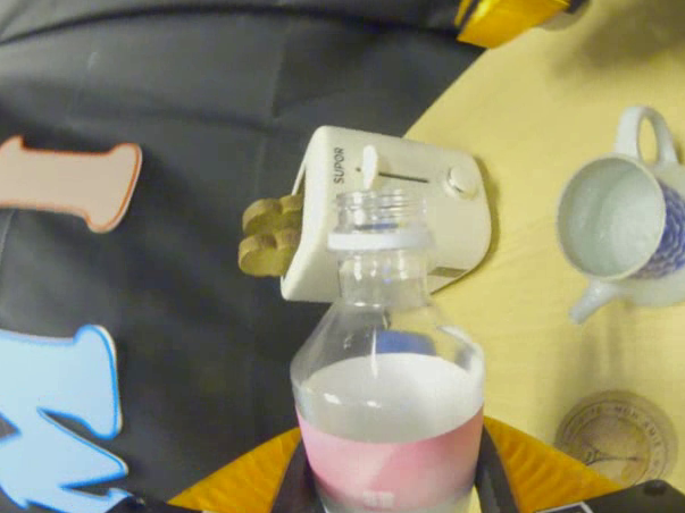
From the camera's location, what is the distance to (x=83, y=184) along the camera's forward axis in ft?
1.361

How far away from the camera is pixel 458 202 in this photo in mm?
260

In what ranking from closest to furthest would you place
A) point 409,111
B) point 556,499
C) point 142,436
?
point 556,499 → point 142,436 → point 409,111

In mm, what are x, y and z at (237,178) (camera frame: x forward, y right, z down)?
(469, -143, -119)

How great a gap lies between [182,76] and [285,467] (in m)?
0.507

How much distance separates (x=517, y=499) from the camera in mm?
67

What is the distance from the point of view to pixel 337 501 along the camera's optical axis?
0.300 feet

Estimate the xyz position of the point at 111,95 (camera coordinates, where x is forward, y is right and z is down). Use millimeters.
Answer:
(386, -329, -253)

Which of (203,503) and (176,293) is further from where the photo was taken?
(176,293)

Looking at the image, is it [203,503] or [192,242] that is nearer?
[203,503]

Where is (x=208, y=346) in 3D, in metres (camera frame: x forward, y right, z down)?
(0.414, -0.167, 0.124)

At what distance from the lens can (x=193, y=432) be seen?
39.1cm

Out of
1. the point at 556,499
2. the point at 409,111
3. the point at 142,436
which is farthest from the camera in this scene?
the point at 409,111

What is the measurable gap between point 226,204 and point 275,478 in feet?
1.387

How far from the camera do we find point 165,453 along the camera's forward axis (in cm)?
37.5

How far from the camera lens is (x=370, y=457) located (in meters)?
0.081

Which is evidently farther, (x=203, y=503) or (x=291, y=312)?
(x=291, y=312)

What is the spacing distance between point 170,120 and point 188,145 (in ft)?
0.161

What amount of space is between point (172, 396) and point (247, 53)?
0.518 meters

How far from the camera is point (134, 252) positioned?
421mm

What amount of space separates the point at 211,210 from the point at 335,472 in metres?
0.427

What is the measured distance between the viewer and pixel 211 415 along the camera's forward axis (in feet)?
1.316

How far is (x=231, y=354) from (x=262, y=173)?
27.2cm
